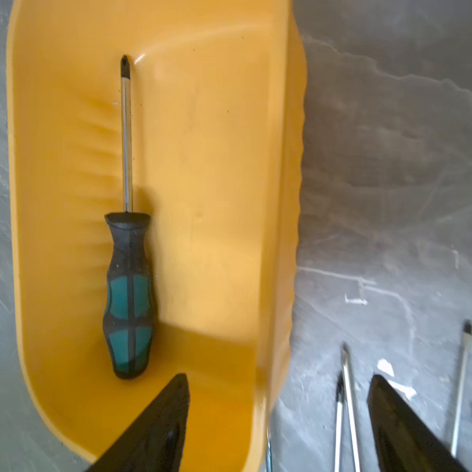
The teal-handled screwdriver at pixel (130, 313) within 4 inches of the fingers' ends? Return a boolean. False
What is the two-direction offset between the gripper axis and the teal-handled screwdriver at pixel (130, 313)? 3.8 inches left, then 1.5 inches down
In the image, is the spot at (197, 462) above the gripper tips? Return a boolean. False
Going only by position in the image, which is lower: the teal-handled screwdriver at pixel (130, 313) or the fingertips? The fingertips
